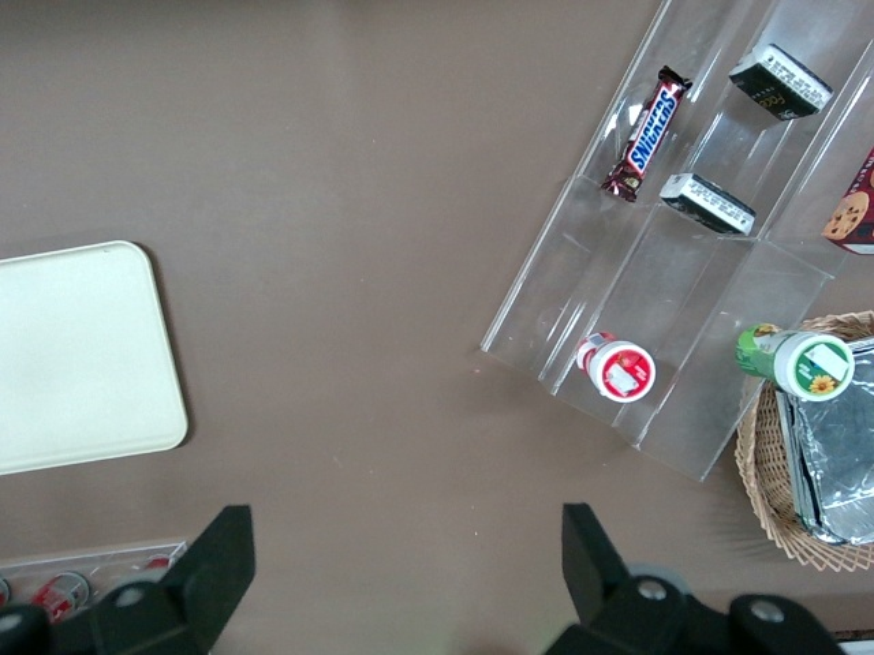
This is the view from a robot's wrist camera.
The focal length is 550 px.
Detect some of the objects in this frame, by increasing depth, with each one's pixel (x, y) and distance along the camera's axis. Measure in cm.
1. white bottle with red cap label: [623, 371], 42.5 cm
2. chocolate bar: [694, 195], 46.7 cm
3. chocolate bar: [652, 124], 50.9 cm

